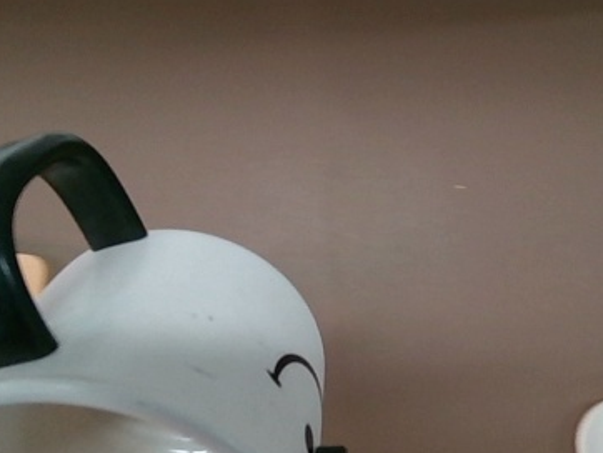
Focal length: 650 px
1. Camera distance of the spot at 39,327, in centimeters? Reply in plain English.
11.4 centimetres or so.
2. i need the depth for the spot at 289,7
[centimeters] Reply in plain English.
Roughly 52.0 centimetres from the viewpoint.
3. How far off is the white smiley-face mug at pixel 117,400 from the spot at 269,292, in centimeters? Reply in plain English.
I get 6.3 centimetres.
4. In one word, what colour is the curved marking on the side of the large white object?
Black
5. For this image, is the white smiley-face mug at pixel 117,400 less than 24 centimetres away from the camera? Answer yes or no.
yes
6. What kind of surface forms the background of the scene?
The background is a plain brown surface.
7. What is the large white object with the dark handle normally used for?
Holding drinks
